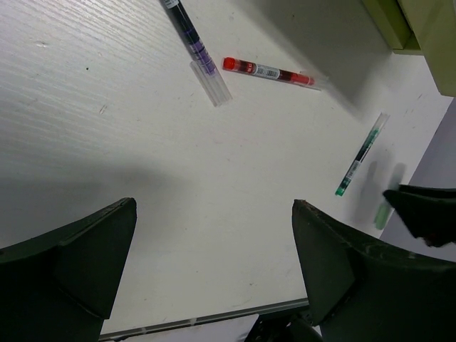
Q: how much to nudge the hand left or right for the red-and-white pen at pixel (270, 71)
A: Best guess: 47 millimetres to the right.
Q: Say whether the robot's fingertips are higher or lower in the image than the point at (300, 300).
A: The robot's fingertips are higher in the image.
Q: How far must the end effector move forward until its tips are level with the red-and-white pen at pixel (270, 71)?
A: About 148 millimetres along the axis.
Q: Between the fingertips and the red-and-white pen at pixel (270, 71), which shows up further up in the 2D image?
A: The red-and-white pen at pixel (270, 71) is further up in the 2D image.
